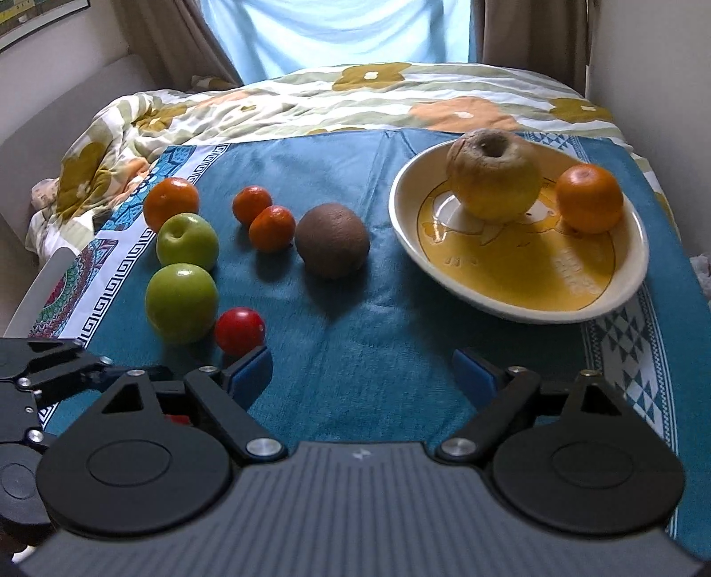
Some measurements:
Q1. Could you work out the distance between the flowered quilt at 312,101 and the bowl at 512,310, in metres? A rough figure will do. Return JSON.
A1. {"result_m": 1.06}

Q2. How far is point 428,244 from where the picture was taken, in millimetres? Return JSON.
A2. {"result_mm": 237}

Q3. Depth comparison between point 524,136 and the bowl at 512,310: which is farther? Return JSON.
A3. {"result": "point 524,136"}

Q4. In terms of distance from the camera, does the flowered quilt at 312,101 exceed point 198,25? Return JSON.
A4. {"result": false}

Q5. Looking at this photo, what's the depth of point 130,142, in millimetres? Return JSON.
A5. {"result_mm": 911}

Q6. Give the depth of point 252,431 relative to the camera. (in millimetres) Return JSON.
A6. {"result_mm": 63}

